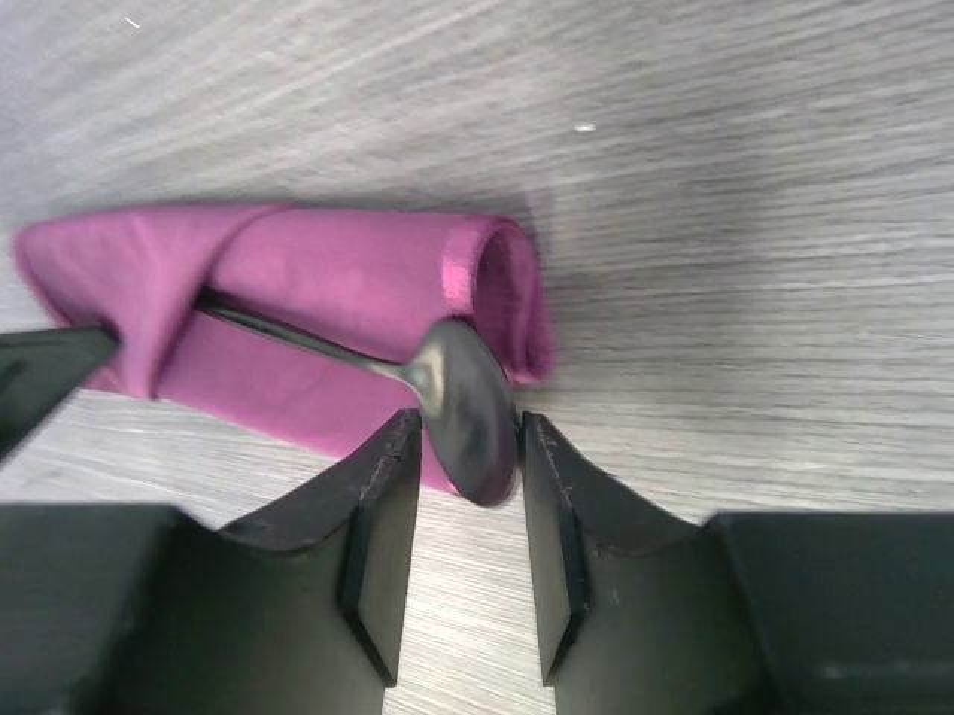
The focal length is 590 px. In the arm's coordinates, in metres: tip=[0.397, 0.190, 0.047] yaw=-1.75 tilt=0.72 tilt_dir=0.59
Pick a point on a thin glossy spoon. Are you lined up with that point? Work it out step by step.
Thin glossy spoon: pixel (458, 383)
Spot straight below the gripper: (469, 426)
Offset right in the picture ≈ -0.005 m
Offset up in the picture ≈ 0.010 m
Picture right, in the arm's axes = (cos(yaw), sin(yaw)) = (cos(-1.75), sin(-1.75)) = (-0.178, -0.984)
Picture up, in the arm's axes = (-sin(yaw), cos(yaw)) = (0.984, -0.178)
Move = offset right * picture right + offset up * picture up = -0.005 * (-0.178, -0.984) + 0.010 * (0.984, -0.178) = (0.011, 0.003) m
Target = tip + move = (0.397, 0.190) + (0.011, 0.003) = (0.408, 0.193) m
Length of the move = sqrt(0.011^2 + 0.003^2) = 0.011 m
Lined up (within 0.02 m)? 0.011 < 0.02, so yes
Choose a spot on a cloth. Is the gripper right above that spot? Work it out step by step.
Cloth: pixel (362, 279)
Spot straight below the gripper: (469, 426)
Offset right in the picture ≈ -0.047 m
Offset up in the picture ≈ 0.029 m
Picture right, in the arm's axes = (cos(yaw), sin(yaw)) = (cos(-1.75), sin(-1.75)) = (-0.178, -0.984)
Picture up, in the arm's axes = (-sin(yaw), cos(yaw)) = (0.984, -0.178)
Move = offset right * picture right + offset up * picture up = -0.047 * (-0.178, -0.984) + 0.029 * (0.984, -0.178) = (0.037, 0.041) m
Target = tip + move = (0.397, 0.190) + (0.037, 0.041) = (0.434, 0.231) m
Length of the move = sqrt(0.037^2 + 0.041^2) = 0.055 m
Lined up (within 0.02 m)? 0.055 >= 0.02, so no
